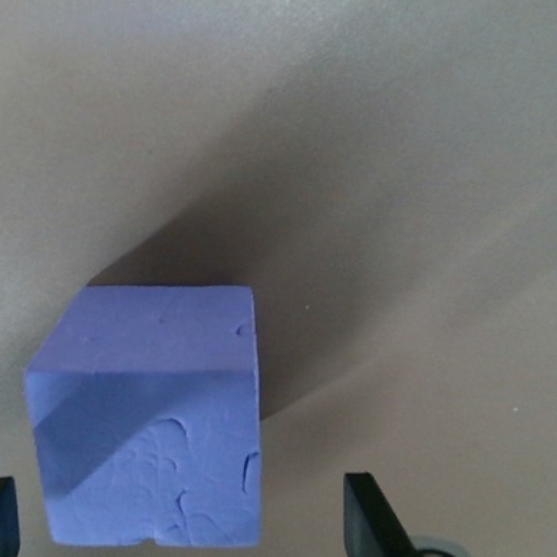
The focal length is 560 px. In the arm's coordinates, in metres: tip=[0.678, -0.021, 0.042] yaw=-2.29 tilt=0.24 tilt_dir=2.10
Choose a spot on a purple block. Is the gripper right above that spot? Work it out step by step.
Purple block: pixel (144, 381)
Where the gripper would land: (182, 481)
Offset right in the picture ≈ -0.009 m
Offset up in the picture ≈ 0.037 m
Picture right, in the arm's axes = (cos(yaw), sin(yaw)) = (cos(-2.29), sin(-2.29)) = (-0.659, -0.752)
Picture up, in the arm's axes = (-sin(yaw), cos(yaw)) = (0.752, -0.659)
Move = offset right * picture right + offset up * picture up = -0.009 * (-0.659, -0.752) + 0.037 * (0.752, -0.659) = (0.034, -0.018) m
Goal = tip + move = (0.678, -0.021) + (0.034, -0.018) = (0.712, -0.039) m
Distance to move = sqrt(0.034^2 + (-0.018)^2) = 0.038 m
Lined up (within 0.02 m)? 0.038 >= 0.02, so no
